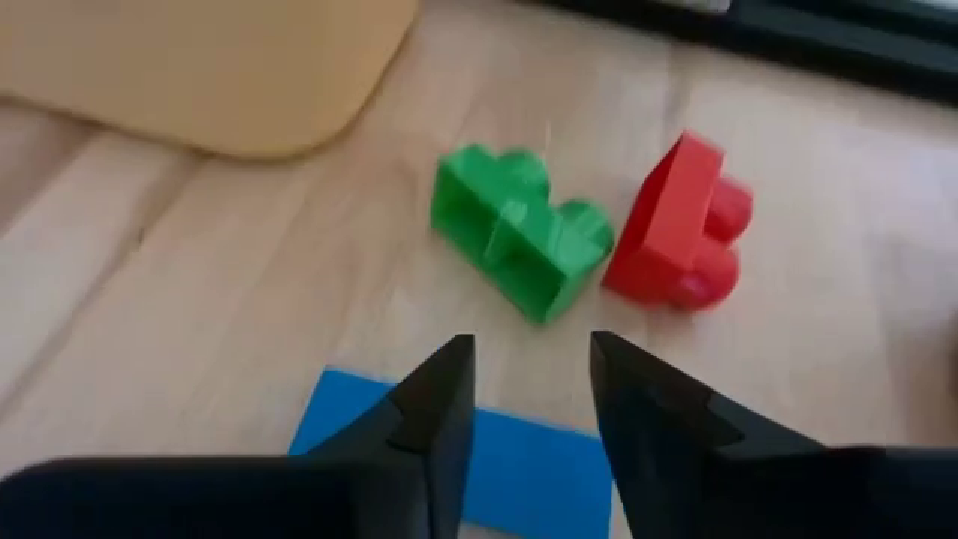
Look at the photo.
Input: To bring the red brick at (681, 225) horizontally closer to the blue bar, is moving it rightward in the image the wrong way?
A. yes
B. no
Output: A
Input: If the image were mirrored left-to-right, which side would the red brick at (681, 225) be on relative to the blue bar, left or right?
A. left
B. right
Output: A
